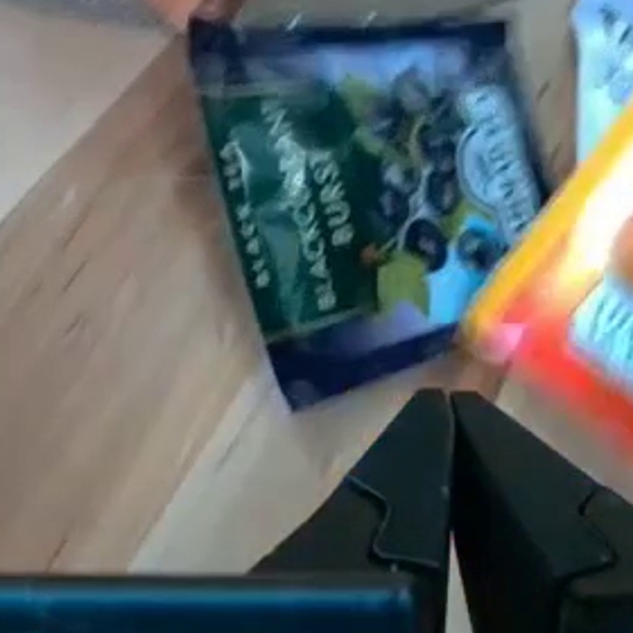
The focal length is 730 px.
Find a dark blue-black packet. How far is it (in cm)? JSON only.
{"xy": [367, 206], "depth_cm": 13.7}
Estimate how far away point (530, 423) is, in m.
0.148
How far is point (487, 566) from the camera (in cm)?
8.0
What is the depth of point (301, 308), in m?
0.126
